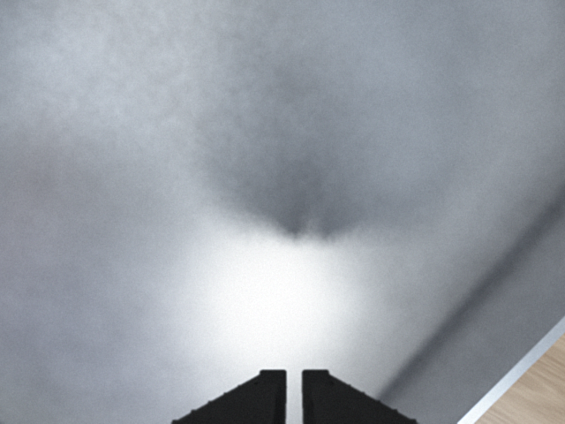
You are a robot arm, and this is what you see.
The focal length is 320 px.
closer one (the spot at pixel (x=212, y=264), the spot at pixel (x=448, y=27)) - The spot at pixel (x=448, y=27).
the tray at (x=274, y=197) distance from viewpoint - 131 mm.
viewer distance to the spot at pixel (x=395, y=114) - 121 mm.
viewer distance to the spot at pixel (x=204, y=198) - 133 mm.
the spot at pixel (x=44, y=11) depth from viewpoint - 120 mm.
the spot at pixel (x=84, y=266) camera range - 143 mm.
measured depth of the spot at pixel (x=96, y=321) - 149 mm.
